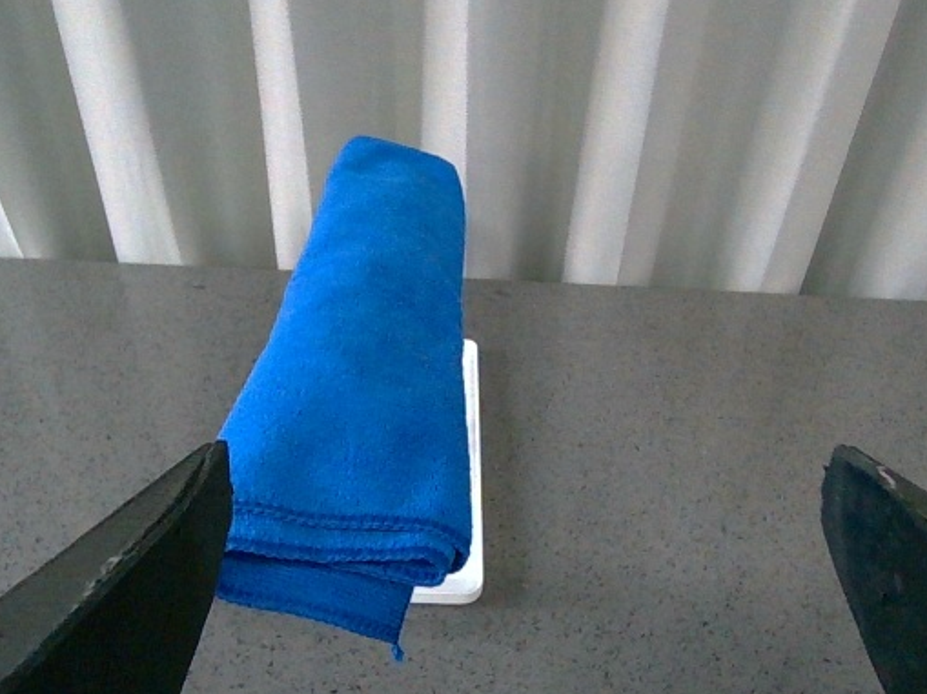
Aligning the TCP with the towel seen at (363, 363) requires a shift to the left.
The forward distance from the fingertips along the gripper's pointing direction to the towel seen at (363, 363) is 19.6 cm.
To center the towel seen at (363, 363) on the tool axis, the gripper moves 5.0 cm to the left and 11.1 cm down.
